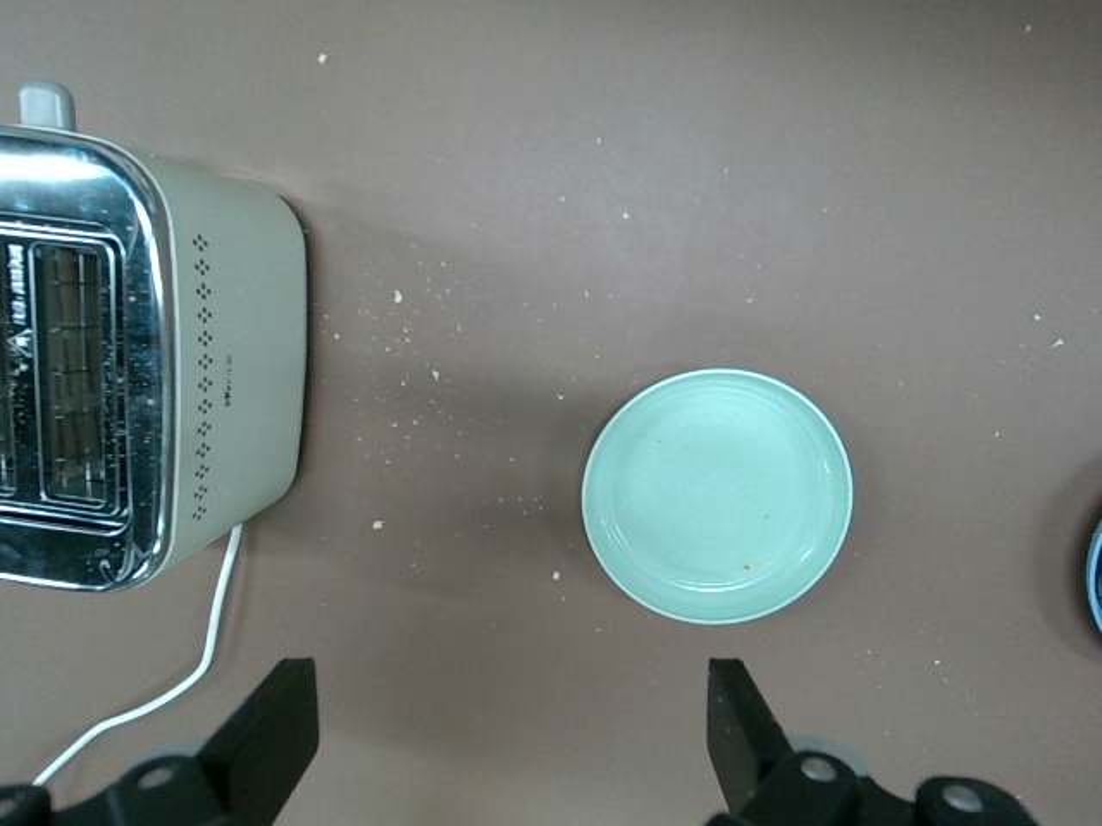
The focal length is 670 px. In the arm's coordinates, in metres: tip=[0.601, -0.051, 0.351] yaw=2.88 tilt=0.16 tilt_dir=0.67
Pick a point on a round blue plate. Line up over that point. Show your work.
Round blue plate: pixel (717, 489)
Where the gripper would land: (588, 399)
Gap right in the image ≈ 0.098 m
Gap up in the image ≈ -0.070 m
Image right, in the arm's axes = (cos(yaw), sin(yaw)) = (cos(2.88), sin(2.88)) = (-0.966, 0.259)
Image up, in the arm's axes = (-sin(yaw), cos(yaw)) = (-0.259, -0.966)
Move = gap right × image right + gap up × image up = 0.098 × (-0.966, 0.259) + (-0.070) × (-0.259, -0.966) = (-0.077, 0.093) m
Target = tip + move = (0.601, -0.051) + (-0.077, 0.093) = (0.524, 0.042) m
Length of the move = √((-0.077)² + 0.093²) = 0.121 m
Lined up to begin with (within 0.02 m)? 0.121 ≥ 0.02, so no
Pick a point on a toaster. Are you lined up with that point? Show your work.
Toaster: pixel (155, 288)
Where the gripper would land: (588, 399)
Gap right in the image ≈ -0.210 m
Gap up in the image ≈ 0.094 m
Image right, in the arm's axes = (cos(yaw), sin(yaw)) = (cos(2.88), sin(2.88)) = (-0.966, 0.259)
Image up, in the arm's axes = (-sin(yaw), cos(yaw)) = (-0.259, -0.966)
Move = gap right × image right + gap up × image up = -0.210 × (-0.966, 0.259) + 0.094 × (-0.259, -0.966) = (0.179, -0.145) m
Target = tip + move = (0.601, -0.051) + (0.179, -0.145) = (0.780, -0.196) m
Length of the move = √(0.179² + (-0.145)²) = 0.230 m
Lined up (within 0.02 m)? 0.230 ≥ 0.02, so no
